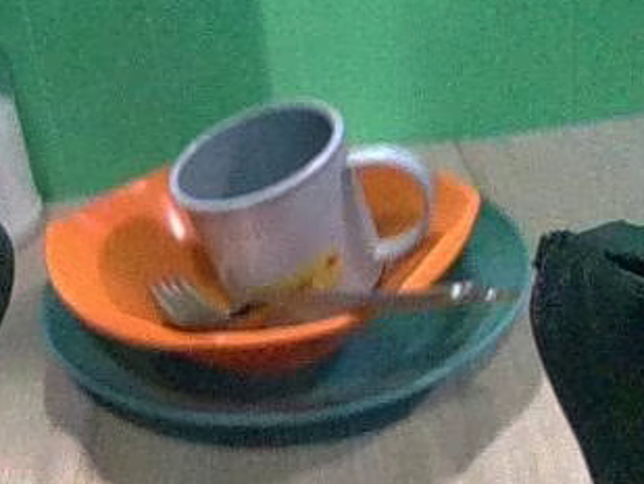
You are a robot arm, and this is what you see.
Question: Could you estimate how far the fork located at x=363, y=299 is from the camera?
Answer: Roughly 34.1 cm

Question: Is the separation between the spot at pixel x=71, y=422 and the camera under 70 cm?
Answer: Yes

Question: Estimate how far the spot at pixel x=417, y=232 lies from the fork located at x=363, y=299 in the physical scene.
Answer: Roughly 6.7 cm

